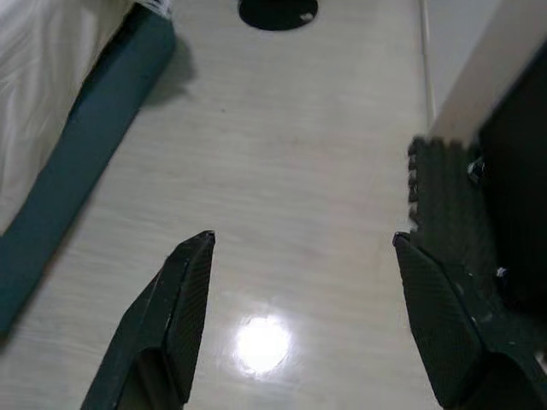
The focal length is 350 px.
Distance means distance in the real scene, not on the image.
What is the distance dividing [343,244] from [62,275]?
674mm

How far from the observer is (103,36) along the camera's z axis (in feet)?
2.698

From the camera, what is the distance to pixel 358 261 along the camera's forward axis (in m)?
0.830

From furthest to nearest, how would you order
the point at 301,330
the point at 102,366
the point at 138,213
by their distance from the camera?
the point at 138,213
the point at 301,330
the point at 102,366

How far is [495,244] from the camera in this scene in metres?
0.839

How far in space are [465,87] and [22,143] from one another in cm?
100.6

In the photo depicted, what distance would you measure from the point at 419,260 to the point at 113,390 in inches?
3.07

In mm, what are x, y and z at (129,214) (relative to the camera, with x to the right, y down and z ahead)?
(-372, 36, 890)

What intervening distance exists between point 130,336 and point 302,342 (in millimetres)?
712

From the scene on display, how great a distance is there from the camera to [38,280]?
0.810 m

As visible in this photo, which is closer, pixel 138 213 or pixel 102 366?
pixel 102 366

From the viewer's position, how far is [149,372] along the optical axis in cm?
6.7

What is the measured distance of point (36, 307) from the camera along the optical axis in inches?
30.47

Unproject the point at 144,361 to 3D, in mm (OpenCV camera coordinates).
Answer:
(-25, 31, 65)

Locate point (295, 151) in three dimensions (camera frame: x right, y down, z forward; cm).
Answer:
(6.3, -14.3, 100.7)

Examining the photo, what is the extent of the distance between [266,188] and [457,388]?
2.852 feet

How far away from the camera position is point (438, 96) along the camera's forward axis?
38.24 inches

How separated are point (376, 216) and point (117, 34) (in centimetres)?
83.1

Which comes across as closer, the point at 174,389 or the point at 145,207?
the point at 174,389

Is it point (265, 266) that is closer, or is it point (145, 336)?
point (145, 336)

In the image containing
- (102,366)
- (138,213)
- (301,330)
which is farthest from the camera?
(138,213)

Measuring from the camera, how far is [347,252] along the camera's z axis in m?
0.844

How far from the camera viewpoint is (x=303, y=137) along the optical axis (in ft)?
3.397
